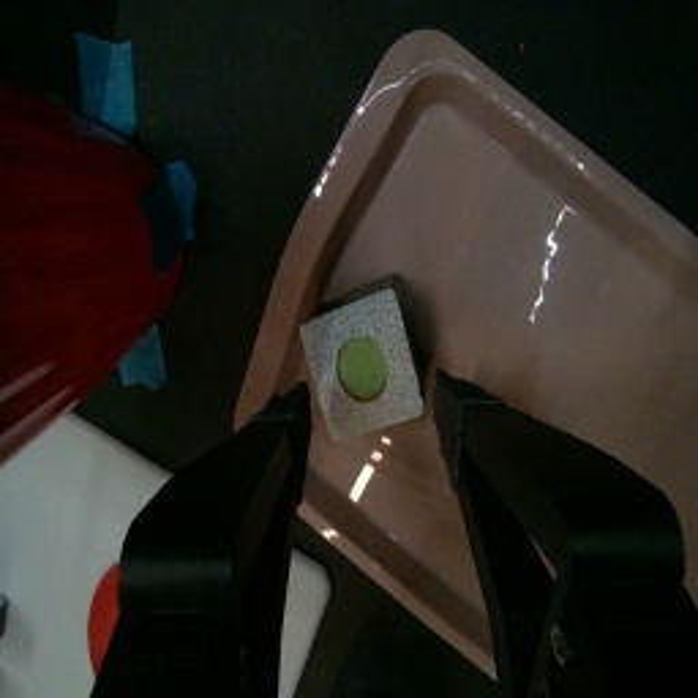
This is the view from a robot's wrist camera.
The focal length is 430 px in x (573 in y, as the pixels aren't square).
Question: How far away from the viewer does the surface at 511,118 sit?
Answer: 14.3cm

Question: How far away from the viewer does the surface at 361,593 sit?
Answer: 19.9cm

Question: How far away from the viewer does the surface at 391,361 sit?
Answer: 15.2cm

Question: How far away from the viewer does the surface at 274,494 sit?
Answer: 9.9cm

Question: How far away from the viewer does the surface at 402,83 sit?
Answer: 14.5cm

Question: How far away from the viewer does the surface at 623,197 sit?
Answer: 14.2cm

